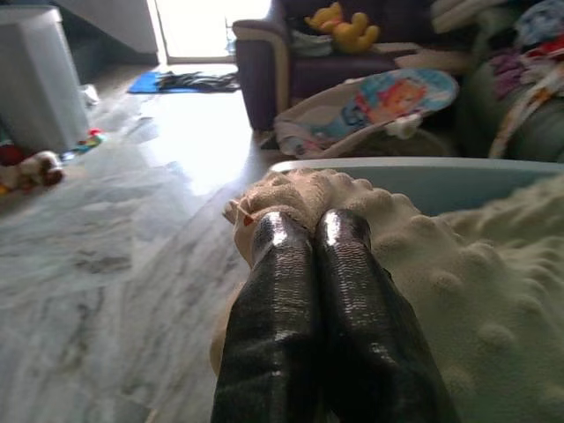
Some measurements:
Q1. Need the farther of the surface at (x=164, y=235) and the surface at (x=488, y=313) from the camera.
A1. The surface at (x=164, y=235) is the farther one.

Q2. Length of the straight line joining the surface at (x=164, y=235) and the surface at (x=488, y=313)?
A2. They're about 1.24 m apart.

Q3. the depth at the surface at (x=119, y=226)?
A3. About 1.28 m from the camera.

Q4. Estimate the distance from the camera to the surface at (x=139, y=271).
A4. Close to 1.12 m.

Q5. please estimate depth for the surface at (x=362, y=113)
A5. That's 1.47 m.

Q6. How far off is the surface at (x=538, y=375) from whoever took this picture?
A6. Maybe 0.09 m.

